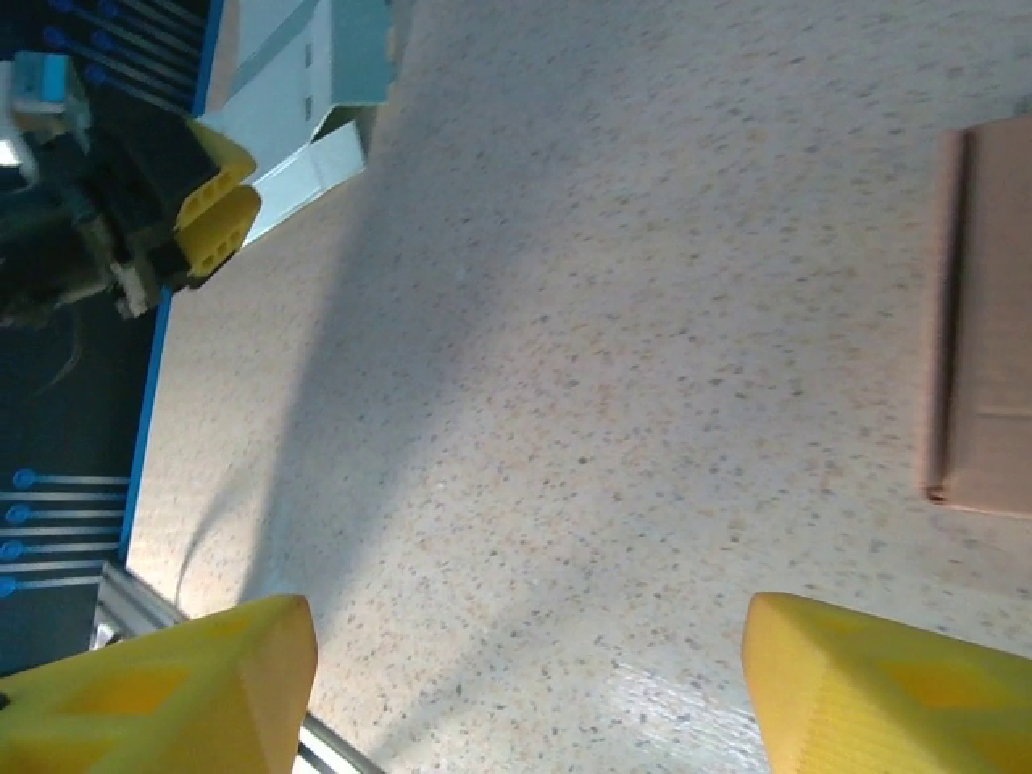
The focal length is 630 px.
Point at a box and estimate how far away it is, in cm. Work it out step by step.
Pixel: (976, 455)
Edges: (976, 128), (976, 508)
Apparent size = 508 − 128 = 380 px
True size ≈ 10.2 cm
Distance = focal length × true size ÷ apparent size = 630 × 10.2 ÷ 380 = 16.9 cm
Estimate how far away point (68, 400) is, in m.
0.66
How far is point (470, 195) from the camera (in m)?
0.36
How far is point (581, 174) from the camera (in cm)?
31.2
